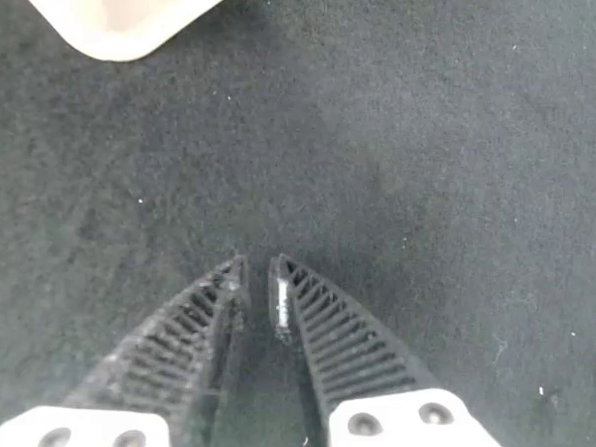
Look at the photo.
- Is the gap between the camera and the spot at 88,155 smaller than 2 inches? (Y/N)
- N.
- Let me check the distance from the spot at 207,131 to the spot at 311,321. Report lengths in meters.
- roughly 0.079 meters
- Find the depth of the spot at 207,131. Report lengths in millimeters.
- Maybe 153 millimeters.
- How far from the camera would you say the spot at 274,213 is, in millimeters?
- 158 millimeters, roughly.
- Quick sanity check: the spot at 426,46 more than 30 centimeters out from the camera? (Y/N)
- N.
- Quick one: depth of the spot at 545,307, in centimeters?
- The camera is 20.0 centimeters from the spot at 545,307.
